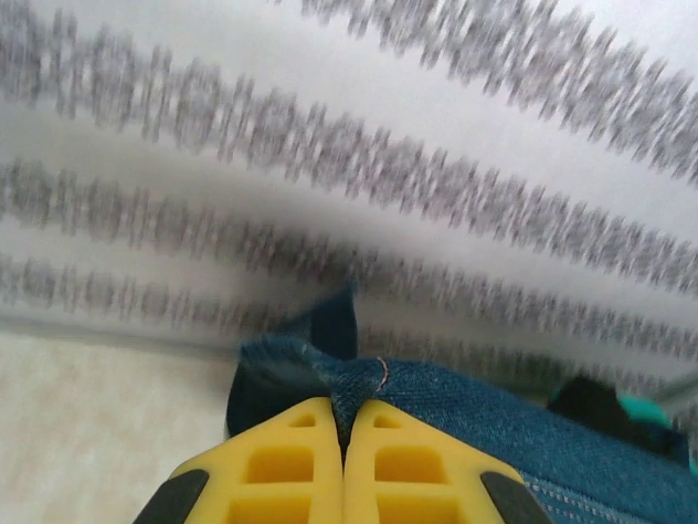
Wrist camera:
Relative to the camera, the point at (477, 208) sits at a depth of 0.44 metres.
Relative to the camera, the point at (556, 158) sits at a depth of 0.41 metres.
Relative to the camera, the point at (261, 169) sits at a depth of 0.38 metres.
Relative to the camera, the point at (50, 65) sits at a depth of 0.30 metres.
